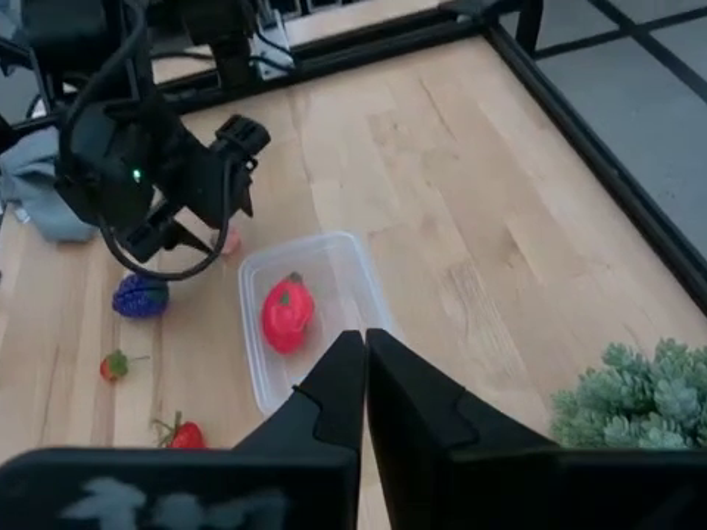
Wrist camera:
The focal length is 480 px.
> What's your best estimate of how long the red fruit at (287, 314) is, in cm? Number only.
6.9
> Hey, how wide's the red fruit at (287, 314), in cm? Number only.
4.4
